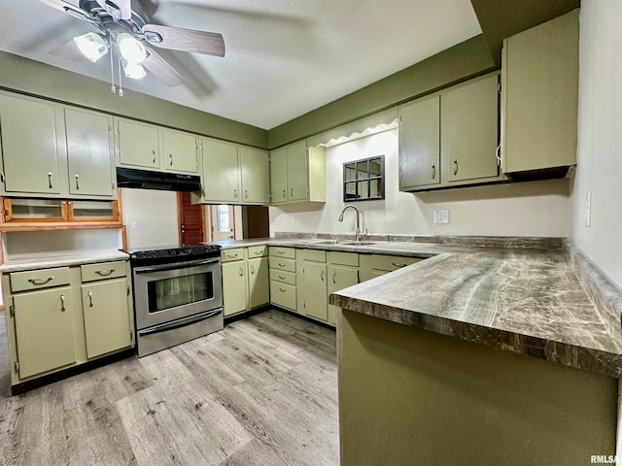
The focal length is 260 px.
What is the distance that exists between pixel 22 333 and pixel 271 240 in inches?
97.5

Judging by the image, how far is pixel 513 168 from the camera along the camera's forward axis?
1.51 m

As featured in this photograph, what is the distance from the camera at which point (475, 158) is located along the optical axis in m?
1.96

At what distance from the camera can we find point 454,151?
206cm

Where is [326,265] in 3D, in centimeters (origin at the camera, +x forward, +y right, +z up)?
(267, 15, -33)

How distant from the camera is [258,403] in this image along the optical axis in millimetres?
1672

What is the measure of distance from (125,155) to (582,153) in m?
3.34

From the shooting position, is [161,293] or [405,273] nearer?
[405,273]

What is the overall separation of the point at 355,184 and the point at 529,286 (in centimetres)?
232

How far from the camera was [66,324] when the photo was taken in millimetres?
2000

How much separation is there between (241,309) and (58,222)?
2.87 m

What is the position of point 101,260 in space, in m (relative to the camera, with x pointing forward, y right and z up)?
(2.14, -1.71, -0.23)

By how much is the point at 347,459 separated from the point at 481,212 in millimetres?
2065

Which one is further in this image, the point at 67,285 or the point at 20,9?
the point at 67,285

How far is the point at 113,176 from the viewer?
2.46 meters

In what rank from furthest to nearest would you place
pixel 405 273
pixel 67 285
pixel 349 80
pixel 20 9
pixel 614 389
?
pixel 349 80, pixel 67 285, pixel 20 9, pixel 405 273, pixel 614 389

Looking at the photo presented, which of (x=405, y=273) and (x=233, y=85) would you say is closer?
(x=405, y=273)

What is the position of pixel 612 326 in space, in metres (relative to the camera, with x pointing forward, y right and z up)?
(0.52, 0.59, -0.18)

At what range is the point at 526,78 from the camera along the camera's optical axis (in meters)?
1.46

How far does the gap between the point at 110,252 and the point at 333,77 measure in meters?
2.64

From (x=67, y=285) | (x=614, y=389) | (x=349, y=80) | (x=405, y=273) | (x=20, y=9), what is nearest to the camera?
(x=614, y=389)

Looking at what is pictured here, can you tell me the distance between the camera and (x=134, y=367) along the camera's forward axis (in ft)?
7.03

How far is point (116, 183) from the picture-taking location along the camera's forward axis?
8.14 ft
